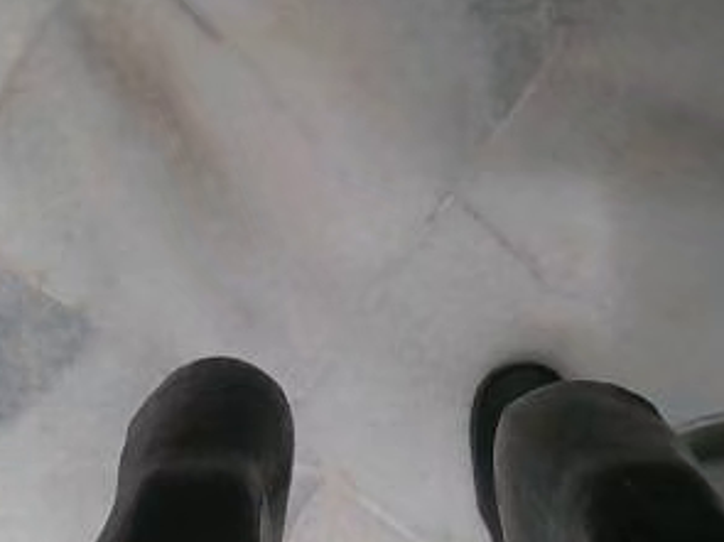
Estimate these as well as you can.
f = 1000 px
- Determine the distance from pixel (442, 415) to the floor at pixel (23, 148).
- ~31.0 centimeters
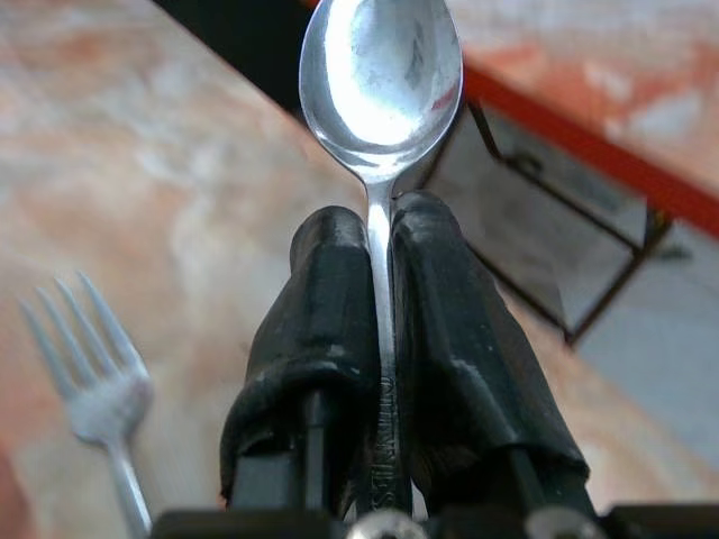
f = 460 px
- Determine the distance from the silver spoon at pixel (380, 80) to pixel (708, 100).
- ~15.2 centimeters
